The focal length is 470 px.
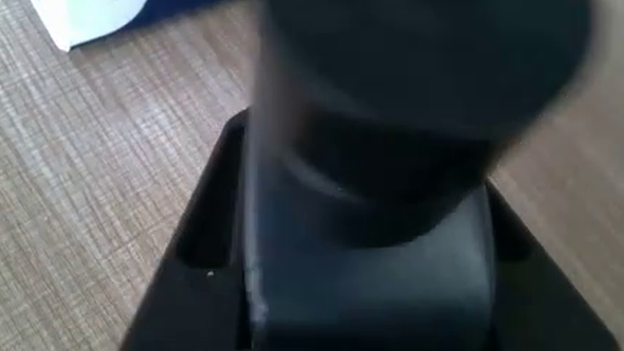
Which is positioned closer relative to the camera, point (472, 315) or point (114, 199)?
point (472, 315)

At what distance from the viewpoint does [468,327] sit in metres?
0.071

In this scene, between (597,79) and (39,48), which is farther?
(597,79)

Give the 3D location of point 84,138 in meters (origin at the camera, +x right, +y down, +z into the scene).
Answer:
(-0.077, -0.012, 0.153)

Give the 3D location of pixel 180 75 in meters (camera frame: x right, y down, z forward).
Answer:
(-0.049, -0.038, 0.171)

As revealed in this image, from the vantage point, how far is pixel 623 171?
0.213 metres

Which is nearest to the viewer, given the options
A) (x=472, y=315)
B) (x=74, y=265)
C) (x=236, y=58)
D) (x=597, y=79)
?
(x=472, y=315)

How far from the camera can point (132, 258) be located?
144mm

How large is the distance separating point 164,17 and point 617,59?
22.3cm

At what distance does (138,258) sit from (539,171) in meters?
0.162

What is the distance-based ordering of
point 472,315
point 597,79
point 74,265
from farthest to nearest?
1. point 597,79
2. point 74,265
3. point 472,315

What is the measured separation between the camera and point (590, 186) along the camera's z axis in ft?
0.671

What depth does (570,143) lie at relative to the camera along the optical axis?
211 millimetres

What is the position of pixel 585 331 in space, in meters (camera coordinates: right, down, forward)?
(0.043, 0.024, 0.076)

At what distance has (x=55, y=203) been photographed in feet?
0.471

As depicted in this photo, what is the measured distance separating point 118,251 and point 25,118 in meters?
0.056

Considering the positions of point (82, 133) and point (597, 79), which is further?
point (597, 79)

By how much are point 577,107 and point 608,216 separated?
53 mm

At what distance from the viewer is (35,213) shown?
0.462 feet

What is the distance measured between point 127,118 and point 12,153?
0.037 metres

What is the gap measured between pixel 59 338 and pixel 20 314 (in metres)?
0.013

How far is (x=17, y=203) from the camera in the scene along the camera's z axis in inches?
5.54

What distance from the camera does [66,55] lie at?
0.531ft
